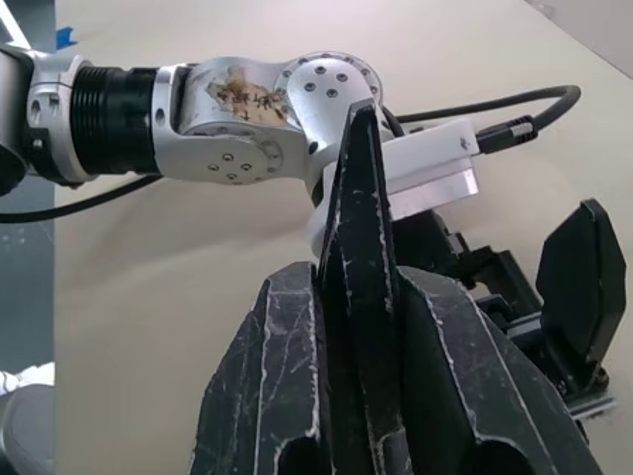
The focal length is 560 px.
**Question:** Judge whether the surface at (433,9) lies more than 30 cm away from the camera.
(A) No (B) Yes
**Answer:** B

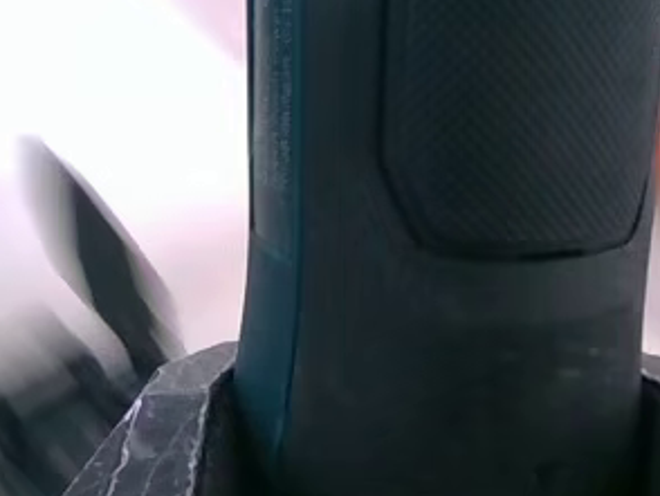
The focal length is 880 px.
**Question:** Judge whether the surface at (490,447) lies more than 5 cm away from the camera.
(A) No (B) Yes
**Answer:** B

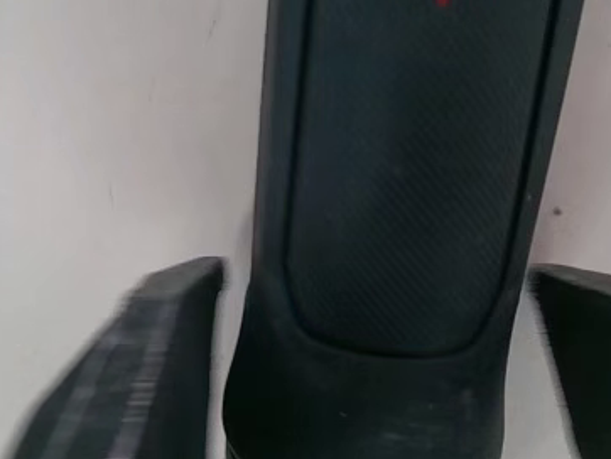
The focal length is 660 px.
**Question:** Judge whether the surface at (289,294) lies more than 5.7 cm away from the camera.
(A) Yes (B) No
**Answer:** A

